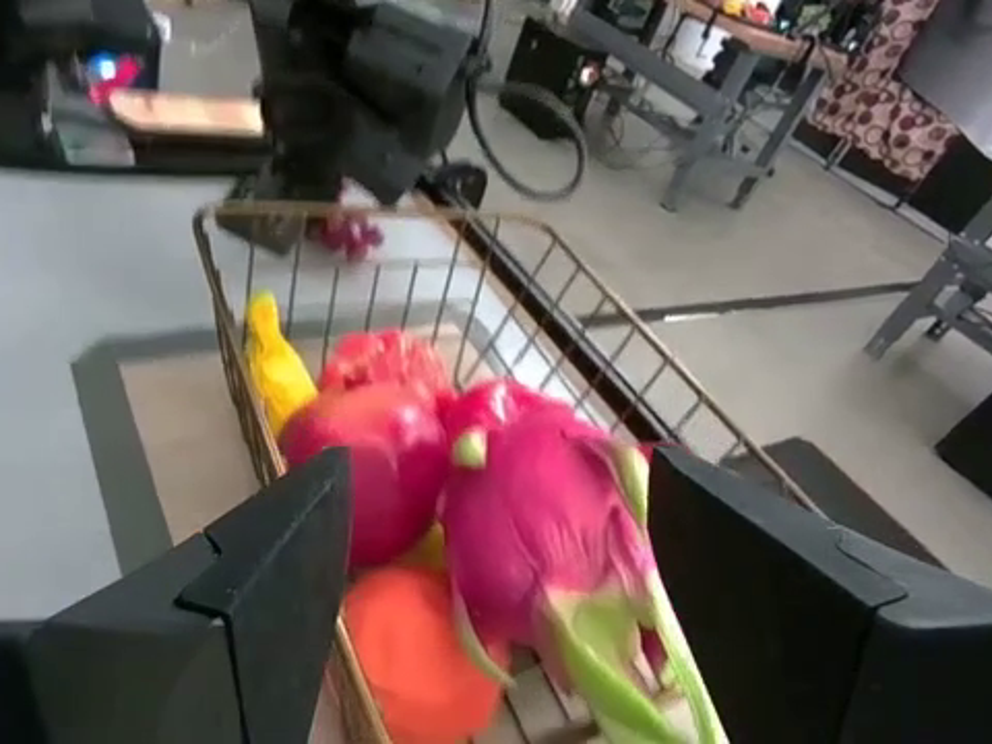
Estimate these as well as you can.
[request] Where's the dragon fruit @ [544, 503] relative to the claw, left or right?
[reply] right
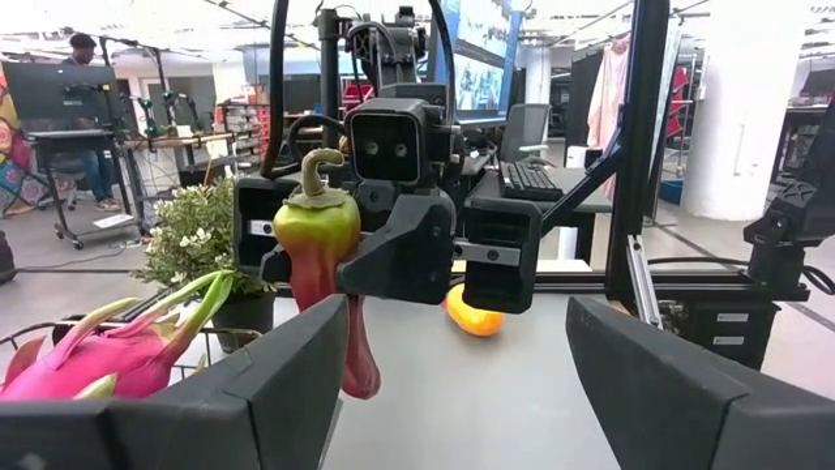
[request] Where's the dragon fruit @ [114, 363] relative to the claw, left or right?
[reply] left
